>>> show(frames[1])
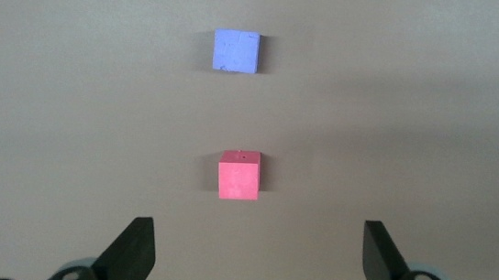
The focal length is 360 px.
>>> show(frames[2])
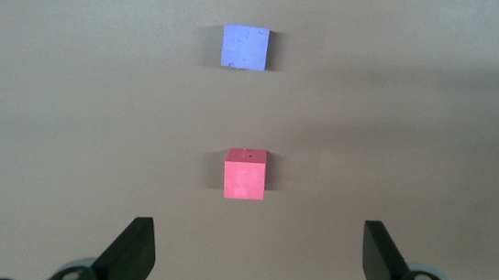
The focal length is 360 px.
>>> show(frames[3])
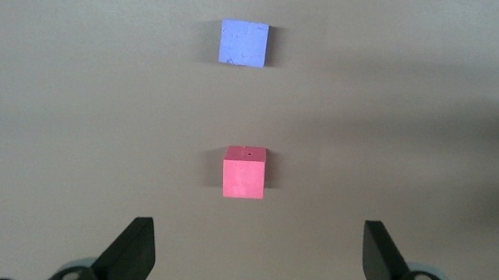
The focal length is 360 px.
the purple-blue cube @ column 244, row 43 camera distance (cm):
47.7
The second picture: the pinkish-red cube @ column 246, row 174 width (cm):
6.1
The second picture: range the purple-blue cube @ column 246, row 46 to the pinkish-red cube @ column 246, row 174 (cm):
18.7
